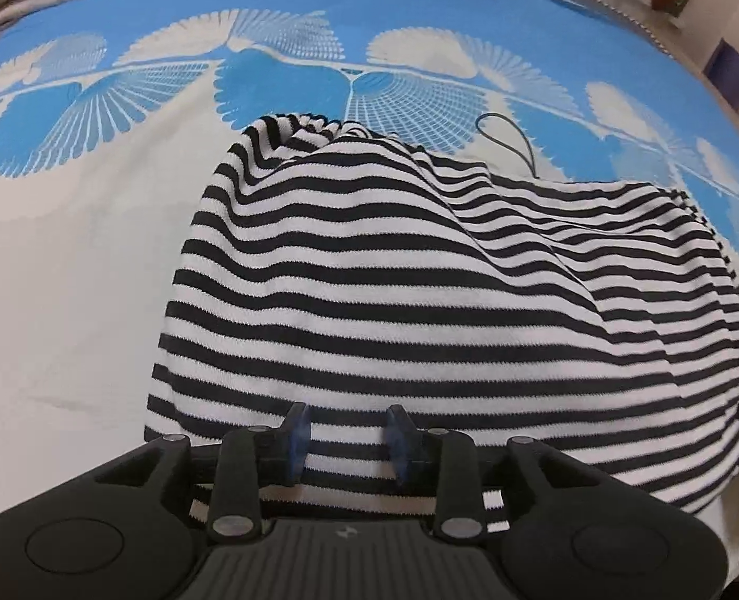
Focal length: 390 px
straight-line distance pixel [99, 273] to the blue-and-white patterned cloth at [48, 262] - 5.2 cm
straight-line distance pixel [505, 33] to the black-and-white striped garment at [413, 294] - 56.0 cm
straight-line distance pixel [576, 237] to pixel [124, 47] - 52.6 cm
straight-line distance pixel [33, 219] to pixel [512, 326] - 33.8 cm
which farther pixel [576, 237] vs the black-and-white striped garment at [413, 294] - pixel [576, 237]
